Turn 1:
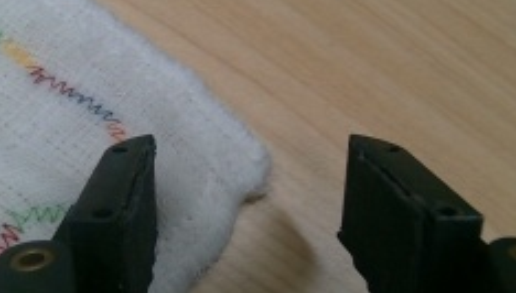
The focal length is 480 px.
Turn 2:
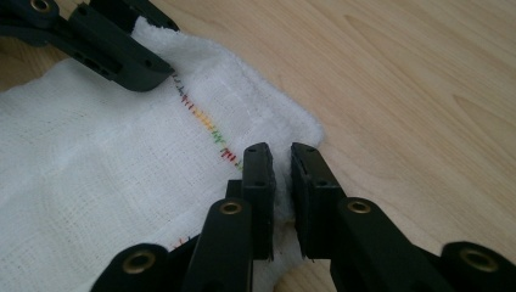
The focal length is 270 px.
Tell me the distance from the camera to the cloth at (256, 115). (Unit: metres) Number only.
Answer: 0.105
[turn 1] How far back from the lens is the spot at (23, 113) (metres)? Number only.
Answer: 0.111
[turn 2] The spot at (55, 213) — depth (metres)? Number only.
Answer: 0.087
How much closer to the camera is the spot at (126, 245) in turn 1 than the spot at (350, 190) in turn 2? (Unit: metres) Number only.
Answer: 0.052
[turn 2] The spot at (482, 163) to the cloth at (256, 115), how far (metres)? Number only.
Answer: 0.111
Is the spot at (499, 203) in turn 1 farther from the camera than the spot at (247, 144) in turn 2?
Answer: Yes
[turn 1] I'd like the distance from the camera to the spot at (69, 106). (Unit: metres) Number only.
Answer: 0.115
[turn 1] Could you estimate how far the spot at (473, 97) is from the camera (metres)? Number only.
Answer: 0.158
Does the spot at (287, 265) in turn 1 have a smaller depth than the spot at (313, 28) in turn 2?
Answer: Yes
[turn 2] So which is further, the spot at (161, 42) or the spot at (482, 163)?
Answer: spot at (482, 163)
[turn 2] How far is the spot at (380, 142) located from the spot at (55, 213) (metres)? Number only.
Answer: 0.135
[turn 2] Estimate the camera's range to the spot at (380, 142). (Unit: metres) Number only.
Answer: 0.127
